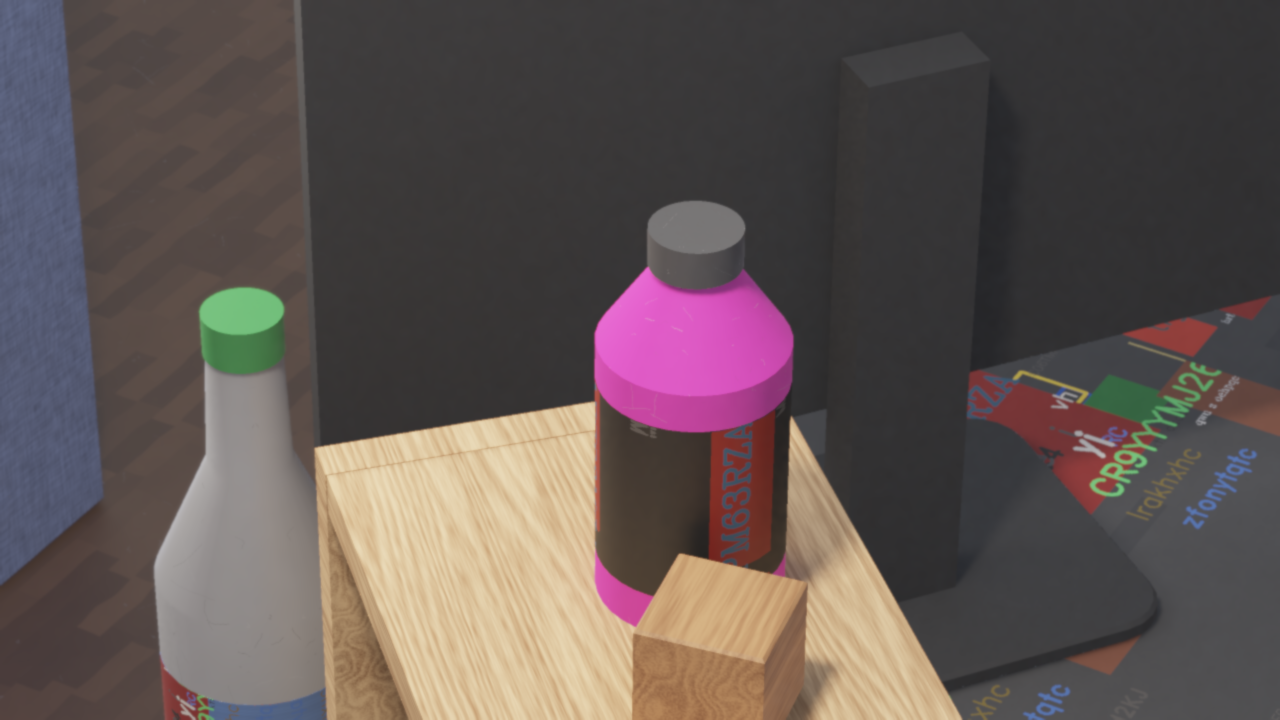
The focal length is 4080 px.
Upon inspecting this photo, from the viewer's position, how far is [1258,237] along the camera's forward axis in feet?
5.925

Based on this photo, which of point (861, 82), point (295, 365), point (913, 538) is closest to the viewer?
point (861, 82)

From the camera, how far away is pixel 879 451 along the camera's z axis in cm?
174.4

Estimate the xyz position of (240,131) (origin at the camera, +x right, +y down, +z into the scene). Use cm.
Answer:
(-36.7, -21.0, 375.2)

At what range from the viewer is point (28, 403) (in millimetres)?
3144

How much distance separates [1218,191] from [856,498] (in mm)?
210

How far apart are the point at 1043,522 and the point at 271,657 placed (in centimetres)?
46.8

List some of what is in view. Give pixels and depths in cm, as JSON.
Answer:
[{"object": "monitor", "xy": [862, 230], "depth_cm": 167.3}]

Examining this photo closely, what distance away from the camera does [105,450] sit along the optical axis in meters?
3.341

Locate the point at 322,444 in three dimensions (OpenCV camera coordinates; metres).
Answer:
(-0.128, 0.034, 1.651)

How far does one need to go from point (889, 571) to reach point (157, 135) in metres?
2.059

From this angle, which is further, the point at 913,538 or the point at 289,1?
the point at 289,1

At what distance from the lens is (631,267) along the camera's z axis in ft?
5.473

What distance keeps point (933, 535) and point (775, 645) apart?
1.808ft

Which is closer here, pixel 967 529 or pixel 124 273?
pixel 967 529

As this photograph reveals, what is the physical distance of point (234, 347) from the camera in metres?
1.453

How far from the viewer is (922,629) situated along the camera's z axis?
1782mm

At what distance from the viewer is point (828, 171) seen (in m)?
1.684
